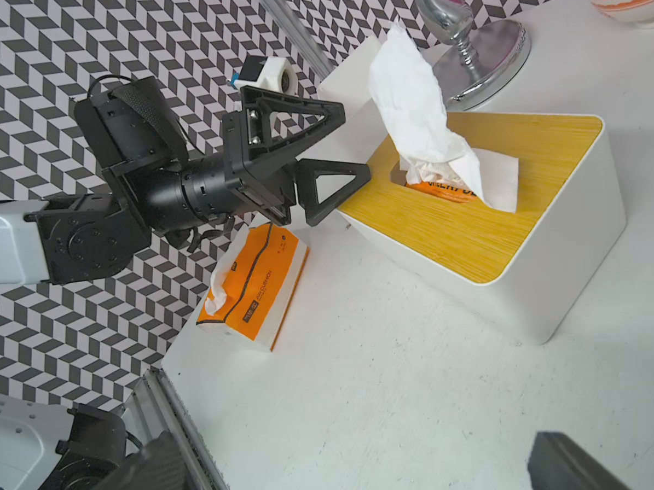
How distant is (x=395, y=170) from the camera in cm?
34.0

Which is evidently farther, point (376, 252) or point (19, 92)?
point (19, 92)

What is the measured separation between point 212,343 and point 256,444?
200 millimetres

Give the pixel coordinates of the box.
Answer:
(547, 259)

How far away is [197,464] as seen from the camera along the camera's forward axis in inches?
17.41

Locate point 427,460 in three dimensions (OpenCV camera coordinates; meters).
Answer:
(0.075, 0.150, 0.277)

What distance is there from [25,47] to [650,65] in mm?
801

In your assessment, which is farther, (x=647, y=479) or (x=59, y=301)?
(x=59, y=301)

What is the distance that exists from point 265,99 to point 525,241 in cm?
20.3

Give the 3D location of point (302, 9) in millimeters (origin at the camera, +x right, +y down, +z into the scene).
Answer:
(-52, -477, 783)

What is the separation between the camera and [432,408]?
29.5 centimetres

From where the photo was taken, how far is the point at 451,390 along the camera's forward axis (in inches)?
11.48

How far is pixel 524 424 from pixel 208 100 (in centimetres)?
71.9

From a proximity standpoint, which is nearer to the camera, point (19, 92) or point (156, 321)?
point (19, 92)

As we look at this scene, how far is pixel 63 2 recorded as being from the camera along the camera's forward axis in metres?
0.577

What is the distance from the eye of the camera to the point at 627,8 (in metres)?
0.343

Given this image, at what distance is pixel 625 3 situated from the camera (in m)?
0.340

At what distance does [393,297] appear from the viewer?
0.380 metres
